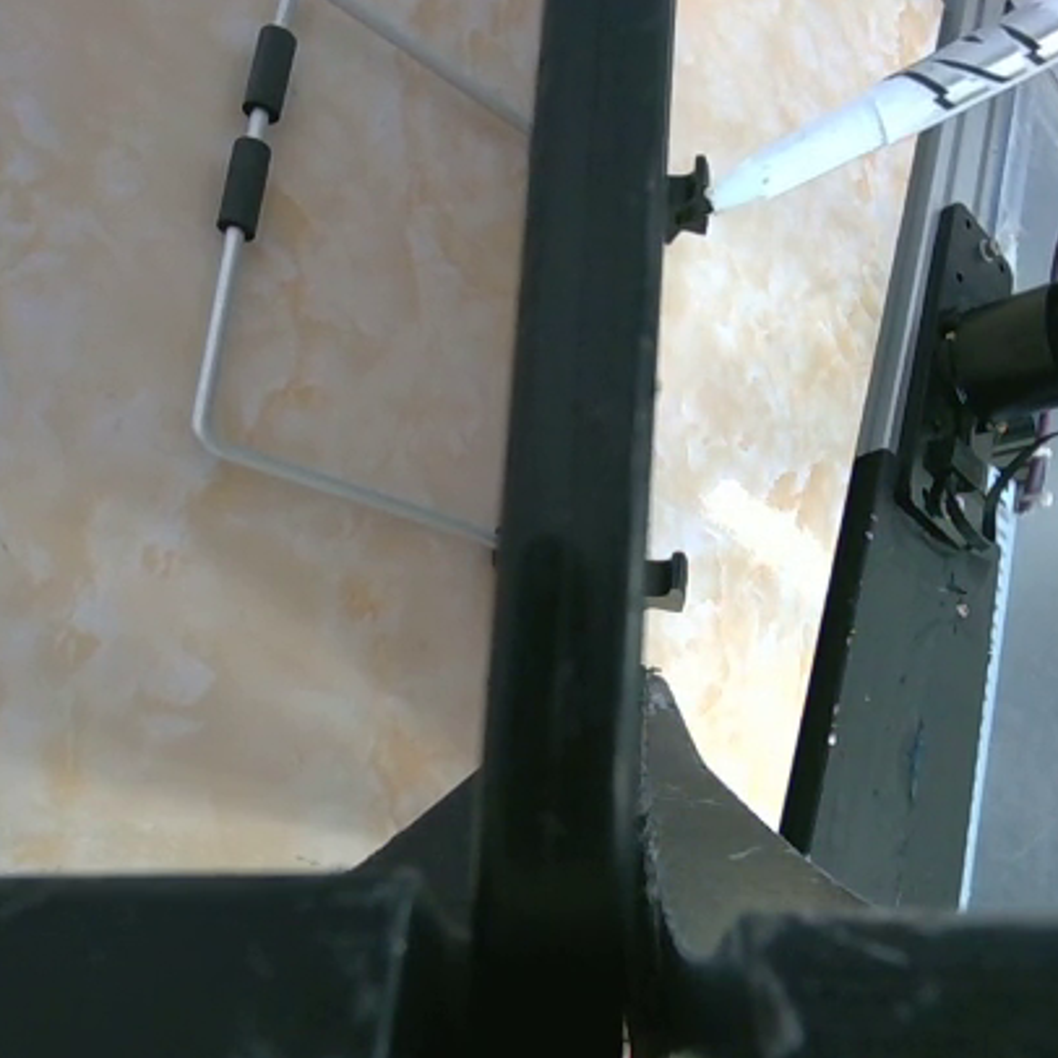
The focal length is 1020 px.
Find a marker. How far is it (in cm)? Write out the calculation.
Position in the image: (973, 69)
Endpoints: (951, 42), (981, 102)
Span in the image = √((981 − 951)² + (102 − 42)²) = 67 px
Real span ≈ 1.1 cm
Depth = focal length × real span / span in the image = 1020 × 1.1 / 67 = 16.7 cm
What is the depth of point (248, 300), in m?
0.280
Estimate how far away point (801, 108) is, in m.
0.491
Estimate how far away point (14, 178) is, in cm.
24.2
